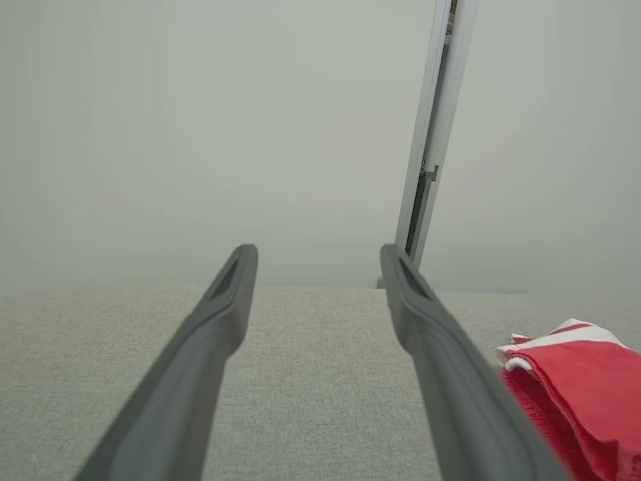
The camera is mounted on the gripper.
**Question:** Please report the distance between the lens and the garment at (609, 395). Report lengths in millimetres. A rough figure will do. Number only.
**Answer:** 225

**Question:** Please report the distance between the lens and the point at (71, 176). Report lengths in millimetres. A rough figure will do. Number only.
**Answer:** 668

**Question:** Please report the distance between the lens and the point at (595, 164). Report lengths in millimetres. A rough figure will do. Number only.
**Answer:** 713

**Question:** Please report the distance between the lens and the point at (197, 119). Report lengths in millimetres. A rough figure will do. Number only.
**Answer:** 639

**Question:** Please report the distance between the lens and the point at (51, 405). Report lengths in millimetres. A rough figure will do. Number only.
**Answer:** 253

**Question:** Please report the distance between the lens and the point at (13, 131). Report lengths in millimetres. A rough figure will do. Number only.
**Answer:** 626

